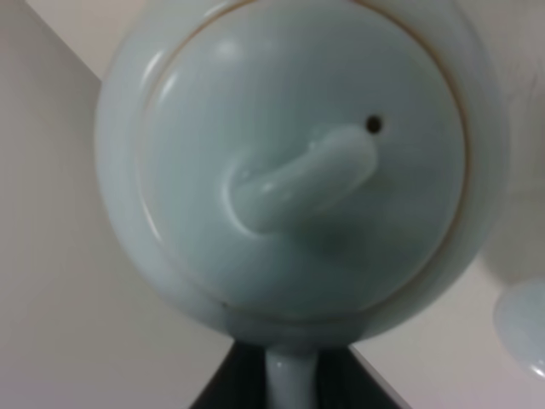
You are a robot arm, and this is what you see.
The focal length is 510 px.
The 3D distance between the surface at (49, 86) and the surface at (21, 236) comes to five inches.
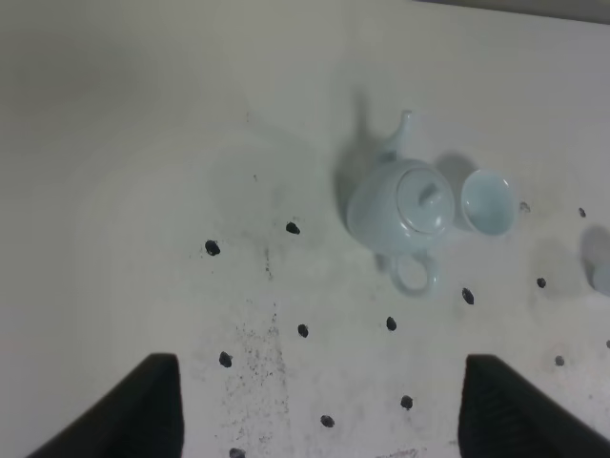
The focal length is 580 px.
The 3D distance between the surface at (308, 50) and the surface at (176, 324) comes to nine inches.
